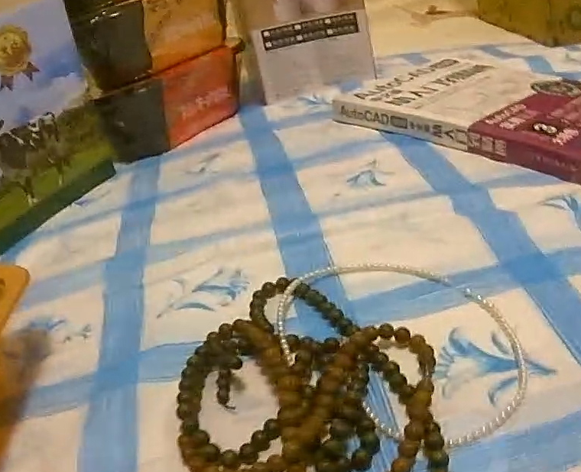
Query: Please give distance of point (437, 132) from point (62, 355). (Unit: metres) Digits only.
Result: 0.333
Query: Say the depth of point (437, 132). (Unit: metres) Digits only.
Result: 0.460
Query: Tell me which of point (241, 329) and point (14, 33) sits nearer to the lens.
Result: point (241, 329)
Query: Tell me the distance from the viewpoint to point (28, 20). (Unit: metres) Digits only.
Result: 0.450
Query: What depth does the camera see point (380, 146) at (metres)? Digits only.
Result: 0.474
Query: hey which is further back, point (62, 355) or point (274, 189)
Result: point (274, 189)
